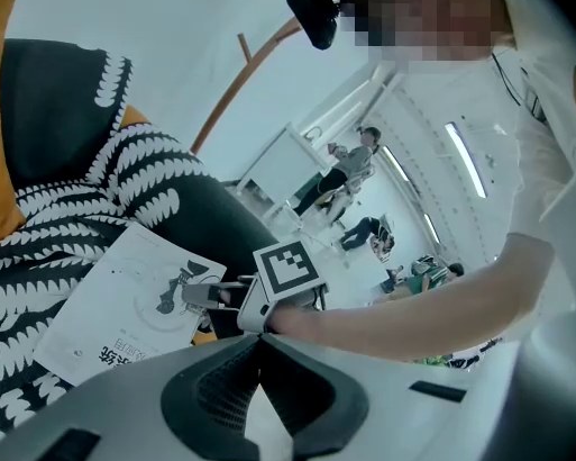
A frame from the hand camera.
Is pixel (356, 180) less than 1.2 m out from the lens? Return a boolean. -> false
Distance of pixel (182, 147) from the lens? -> 0.306 m
